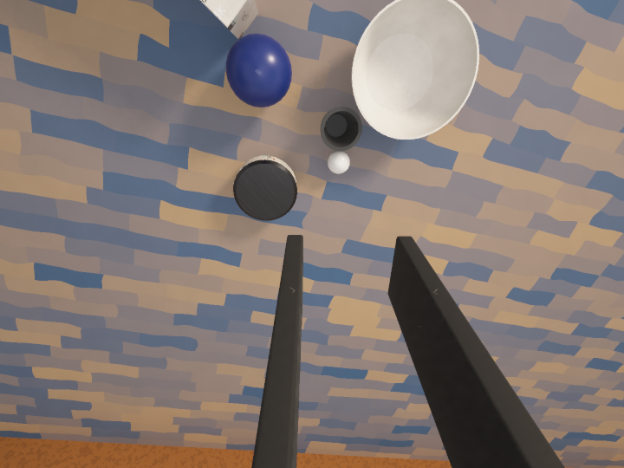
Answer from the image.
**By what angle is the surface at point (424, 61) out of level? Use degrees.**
Approx. 0°.

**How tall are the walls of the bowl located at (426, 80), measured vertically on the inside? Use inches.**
Approx. 2.0 in.

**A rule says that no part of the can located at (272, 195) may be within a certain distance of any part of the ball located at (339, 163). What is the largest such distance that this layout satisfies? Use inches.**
Approx. 1.9 in.

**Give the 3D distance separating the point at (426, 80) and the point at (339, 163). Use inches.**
Approx. 6.0 in.

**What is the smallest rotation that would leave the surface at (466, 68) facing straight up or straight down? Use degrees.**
Approx. 71°.

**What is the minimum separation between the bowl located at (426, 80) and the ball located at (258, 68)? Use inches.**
Approx. 2.6 in.

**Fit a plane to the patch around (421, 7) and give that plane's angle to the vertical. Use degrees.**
Approx. 25°.

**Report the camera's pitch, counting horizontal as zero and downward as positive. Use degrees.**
Approx. 63°.

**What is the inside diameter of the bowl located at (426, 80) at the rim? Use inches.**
Approx. 5.5 in.

